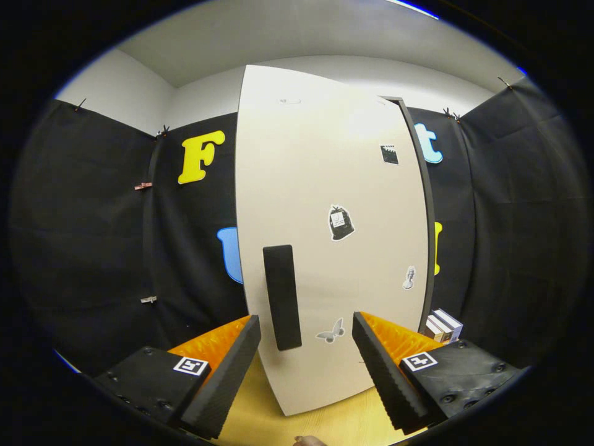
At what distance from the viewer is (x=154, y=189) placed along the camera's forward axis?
2.958 feet

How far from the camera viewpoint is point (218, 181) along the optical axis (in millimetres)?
884

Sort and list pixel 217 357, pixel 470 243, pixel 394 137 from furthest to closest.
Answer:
pixel 470 243 → pixel 394 137 → pixel 217 357

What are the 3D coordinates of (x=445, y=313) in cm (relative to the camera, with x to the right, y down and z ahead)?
(51.7, 35.9, 49.9)

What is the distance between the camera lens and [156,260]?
859mm

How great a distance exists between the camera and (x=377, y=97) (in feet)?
1.167

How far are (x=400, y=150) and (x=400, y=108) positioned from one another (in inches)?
6.68

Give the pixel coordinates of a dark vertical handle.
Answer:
(281, 296)

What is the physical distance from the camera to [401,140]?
0.360 metres

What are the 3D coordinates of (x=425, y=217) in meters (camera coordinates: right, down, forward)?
(0.267, -0.015, 0.363)

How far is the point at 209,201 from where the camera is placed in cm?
87.8

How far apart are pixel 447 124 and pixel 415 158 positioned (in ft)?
3.348

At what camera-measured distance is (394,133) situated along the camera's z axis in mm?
353

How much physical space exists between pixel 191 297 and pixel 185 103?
156.0 cm

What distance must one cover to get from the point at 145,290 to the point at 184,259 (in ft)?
1.039

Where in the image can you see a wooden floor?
(330,424)

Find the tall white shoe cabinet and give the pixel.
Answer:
[336,186]

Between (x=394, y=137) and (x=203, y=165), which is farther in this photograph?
(x=203, y=165)

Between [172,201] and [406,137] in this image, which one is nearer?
[406,137]

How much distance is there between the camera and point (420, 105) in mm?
911
